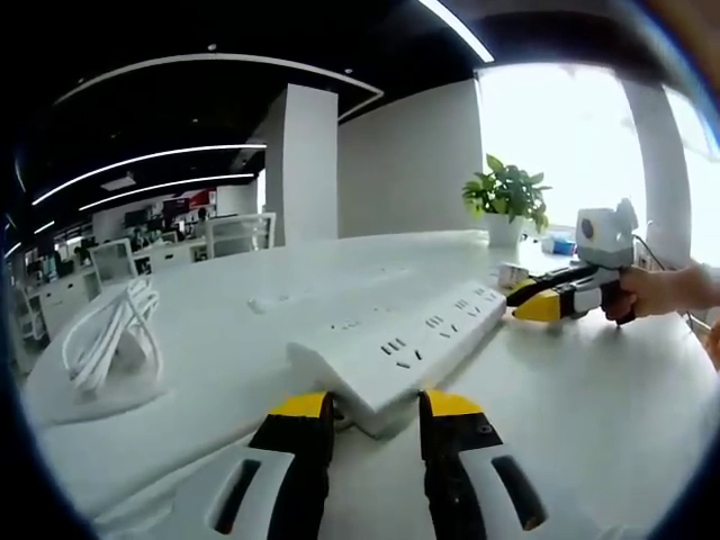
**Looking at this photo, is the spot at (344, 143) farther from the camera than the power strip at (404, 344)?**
Yes.

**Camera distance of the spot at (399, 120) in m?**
2.4

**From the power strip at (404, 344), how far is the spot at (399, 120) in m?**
3.1

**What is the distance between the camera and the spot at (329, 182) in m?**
2.7

